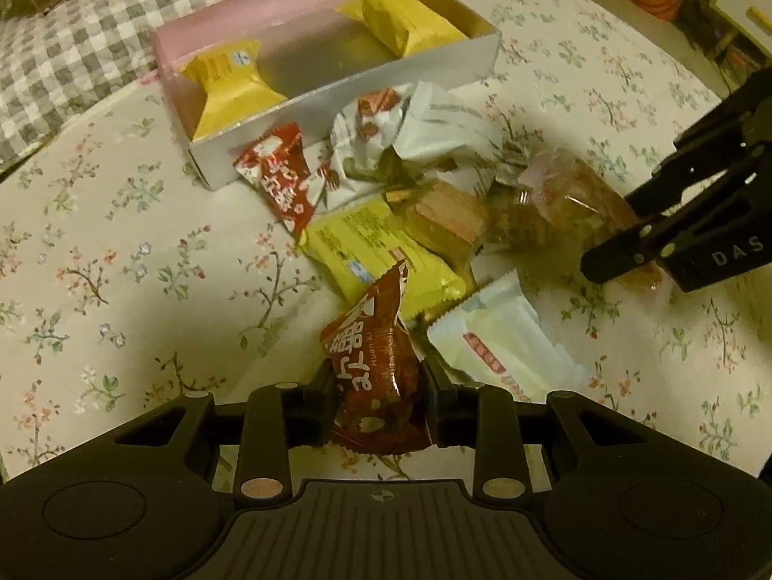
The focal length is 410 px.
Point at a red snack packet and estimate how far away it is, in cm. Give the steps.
Pixel: (369, 346)
Edges: (362, 297), (382, 453)
Size in pixels = sqrt((382 - 362)^2 + (453 - 297)^2) = 157 px
Real size ≈ 5.6 cm
Distance = focal length * real size / size in pixels = 410 * 5.6 / 157 = 14.6 cm
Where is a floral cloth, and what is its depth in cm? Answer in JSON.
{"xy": [126, 286], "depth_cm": 23.5}
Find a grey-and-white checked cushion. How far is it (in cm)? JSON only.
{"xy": [56, 84], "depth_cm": 27.4}
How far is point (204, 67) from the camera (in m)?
0.266
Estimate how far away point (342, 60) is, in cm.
33.2
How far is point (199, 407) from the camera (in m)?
0.086
